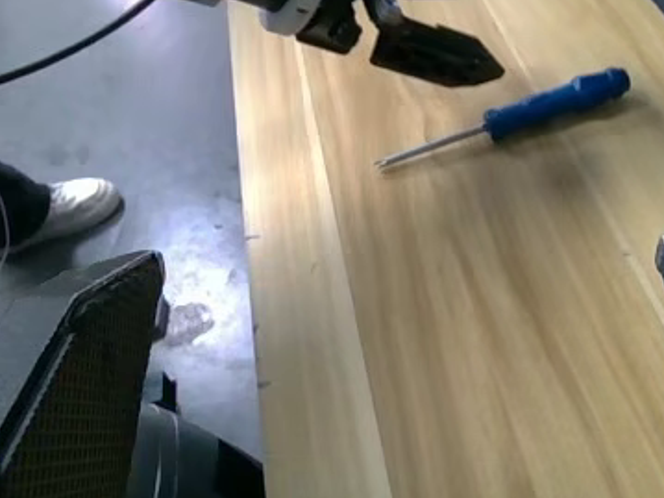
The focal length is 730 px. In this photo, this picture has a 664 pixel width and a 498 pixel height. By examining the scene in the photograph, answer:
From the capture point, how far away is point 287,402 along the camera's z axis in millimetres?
356

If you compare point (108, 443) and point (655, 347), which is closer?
point (108, 443)

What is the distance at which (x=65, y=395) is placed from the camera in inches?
2.82

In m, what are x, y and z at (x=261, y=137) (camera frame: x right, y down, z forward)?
(-0.047, -0.075, 0.487)

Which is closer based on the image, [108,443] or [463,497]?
[108,443]

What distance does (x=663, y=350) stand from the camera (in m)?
0.323

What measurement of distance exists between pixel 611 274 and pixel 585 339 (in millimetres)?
39

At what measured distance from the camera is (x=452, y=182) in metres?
0.419

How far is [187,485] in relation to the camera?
430mm

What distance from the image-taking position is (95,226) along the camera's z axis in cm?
145.2

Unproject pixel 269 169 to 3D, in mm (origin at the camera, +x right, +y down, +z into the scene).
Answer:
(-40, -51, 466)

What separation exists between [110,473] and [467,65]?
13.36 inches

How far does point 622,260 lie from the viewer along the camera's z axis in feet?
1.171

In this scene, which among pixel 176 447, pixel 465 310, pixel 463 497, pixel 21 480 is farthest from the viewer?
pixel 176 447

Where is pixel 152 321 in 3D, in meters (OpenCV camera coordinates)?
(-0.025, 0.010, 0.100)

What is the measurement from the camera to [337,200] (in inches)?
17.03

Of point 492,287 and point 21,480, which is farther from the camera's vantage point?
point 492,287

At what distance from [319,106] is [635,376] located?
0.273m

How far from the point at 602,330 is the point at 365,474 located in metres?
0.127

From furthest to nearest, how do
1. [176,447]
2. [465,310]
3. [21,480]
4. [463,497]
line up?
[176,447]
[465,310]
[463,497]
[21,480]

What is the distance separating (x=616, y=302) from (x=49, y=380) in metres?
0.319

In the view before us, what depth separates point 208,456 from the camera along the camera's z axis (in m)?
0.451

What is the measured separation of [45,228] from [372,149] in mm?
1140
